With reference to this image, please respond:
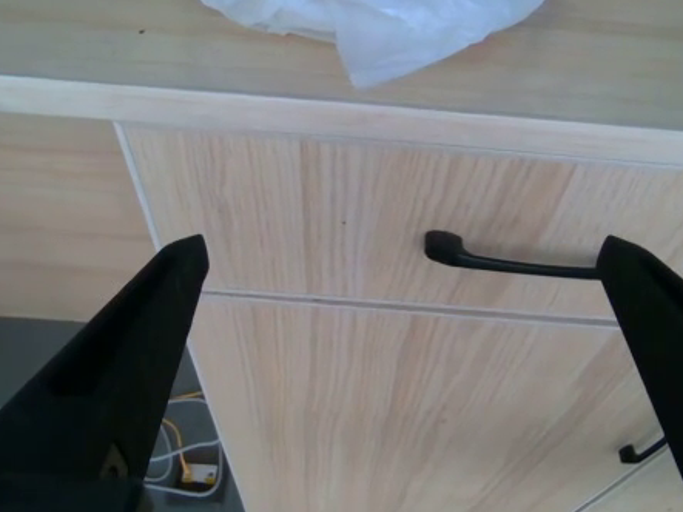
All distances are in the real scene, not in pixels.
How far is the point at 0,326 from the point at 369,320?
113.6cm

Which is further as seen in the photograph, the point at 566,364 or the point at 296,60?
the point at 566,364

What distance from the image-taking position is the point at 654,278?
0.105 m

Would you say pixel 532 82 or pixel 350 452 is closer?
pixel 532 82

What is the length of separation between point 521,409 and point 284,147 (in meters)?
0.320

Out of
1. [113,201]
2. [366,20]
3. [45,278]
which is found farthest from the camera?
[45,278]

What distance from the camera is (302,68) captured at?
254 millimetres

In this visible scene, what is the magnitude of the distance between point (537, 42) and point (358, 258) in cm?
16.0

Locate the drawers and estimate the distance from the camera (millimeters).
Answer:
(339, 370), 410 millimeters

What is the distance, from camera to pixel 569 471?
1.738 ft

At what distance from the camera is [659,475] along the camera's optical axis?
0.525m

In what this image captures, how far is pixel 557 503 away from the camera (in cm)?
60.3

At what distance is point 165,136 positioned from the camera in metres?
0.265

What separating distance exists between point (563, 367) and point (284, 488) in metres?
0.396

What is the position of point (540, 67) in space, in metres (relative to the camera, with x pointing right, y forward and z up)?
(0.105, 0.264, 0.100)

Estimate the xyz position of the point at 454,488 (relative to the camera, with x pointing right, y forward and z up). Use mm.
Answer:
(133, 586, -275)

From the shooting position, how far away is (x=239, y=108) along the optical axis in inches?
9.75

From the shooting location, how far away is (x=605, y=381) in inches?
15.68
